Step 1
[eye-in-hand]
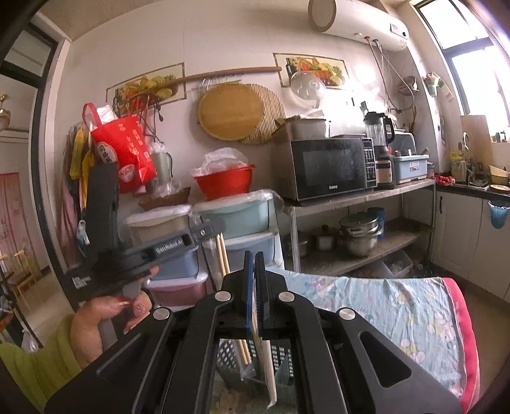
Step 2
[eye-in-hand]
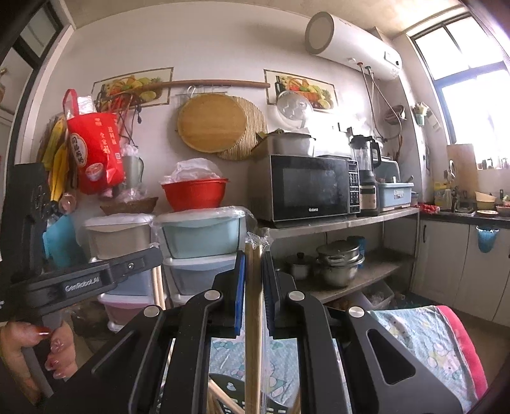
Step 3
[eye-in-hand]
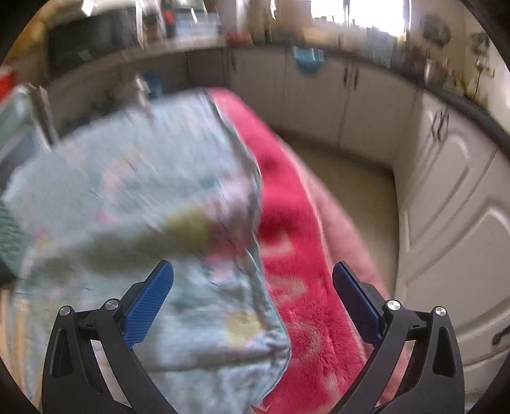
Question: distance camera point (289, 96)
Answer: Roughly 42.3 inches.

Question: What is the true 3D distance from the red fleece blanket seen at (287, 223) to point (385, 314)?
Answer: 4.3 inches or so.

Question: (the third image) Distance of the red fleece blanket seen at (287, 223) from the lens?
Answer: Close to 6.3 inches.

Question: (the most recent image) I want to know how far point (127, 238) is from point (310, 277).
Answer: The distance is about 5.7 inches.

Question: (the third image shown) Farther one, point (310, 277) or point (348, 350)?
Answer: Point (310, 277) is more distant.

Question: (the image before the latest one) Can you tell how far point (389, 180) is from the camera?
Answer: About 40.6 inches.

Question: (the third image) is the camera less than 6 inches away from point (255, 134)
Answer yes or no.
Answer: no

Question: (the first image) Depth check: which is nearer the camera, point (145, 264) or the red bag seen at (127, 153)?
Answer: Point (145, 264) sits closer.

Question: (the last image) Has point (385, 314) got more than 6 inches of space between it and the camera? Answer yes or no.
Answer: no

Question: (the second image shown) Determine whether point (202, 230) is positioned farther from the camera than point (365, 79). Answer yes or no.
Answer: no

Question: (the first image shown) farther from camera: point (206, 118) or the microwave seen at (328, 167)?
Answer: Point (206, 118).

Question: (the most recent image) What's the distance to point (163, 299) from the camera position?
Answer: I'd say 3.7 inches.

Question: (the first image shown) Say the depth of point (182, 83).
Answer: That's 38.1 inches.

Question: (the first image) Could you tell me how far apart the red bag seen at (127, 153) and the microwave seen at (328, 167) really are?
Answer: That's roughly 37.7 inches.

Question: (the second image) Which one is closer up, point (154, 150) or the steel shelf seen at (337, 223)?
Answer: The nearer one is the steel shelf seen at (337, 223).

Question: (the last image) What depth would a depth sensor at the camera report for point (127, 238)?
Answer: About 5.2 inches from the camera.

